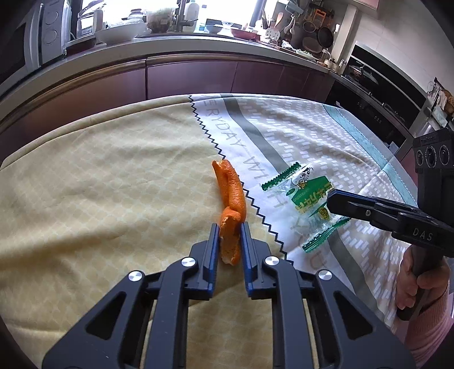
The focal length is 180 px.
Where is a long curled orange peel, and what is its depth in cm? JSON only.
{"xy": [231, 199], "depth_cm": 13.1}
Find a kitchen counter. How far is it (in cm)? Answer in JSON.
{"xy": [199, 48], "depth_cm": 39.7}
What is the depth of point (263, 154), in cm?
20.0
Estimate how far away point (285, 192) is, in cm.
13.9
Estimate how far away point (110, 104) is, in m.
0.344
